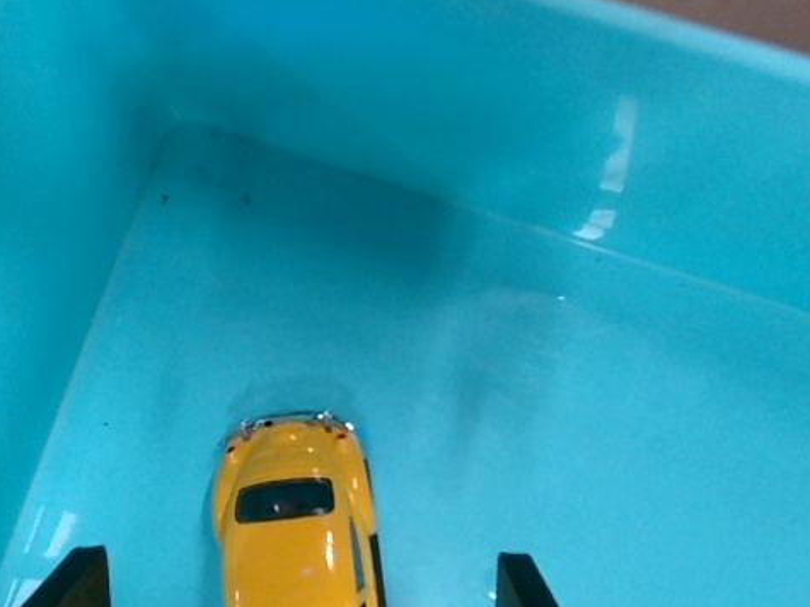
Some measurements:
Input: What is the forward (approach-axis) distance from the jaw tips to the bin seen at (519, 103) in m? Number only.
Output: 0.013
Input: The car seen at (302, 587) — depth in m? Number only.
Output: 0.166
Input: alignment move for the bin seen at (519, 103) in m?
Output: 0.053 to the right, 0.115 up
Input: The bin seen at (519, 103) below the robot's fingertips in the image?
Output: no
